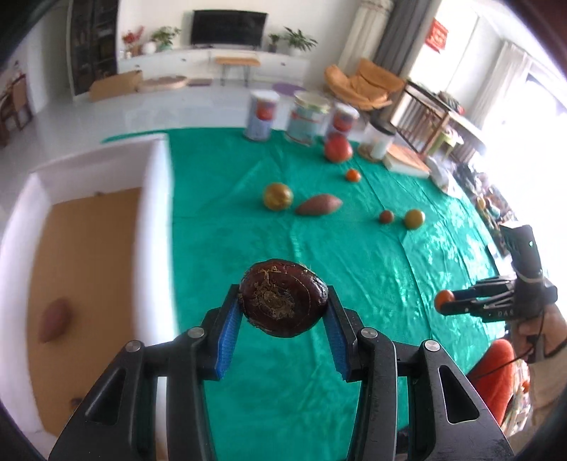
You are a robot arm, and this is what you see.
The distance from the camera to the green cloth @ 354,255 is thirty-five centimetres.
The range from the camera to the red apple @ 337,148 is forty-six centimetres.
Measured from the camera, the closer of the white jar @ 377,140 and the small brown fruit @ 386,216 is the small brown fruit.
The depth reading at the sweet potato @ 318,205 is thirty-six centimetres.
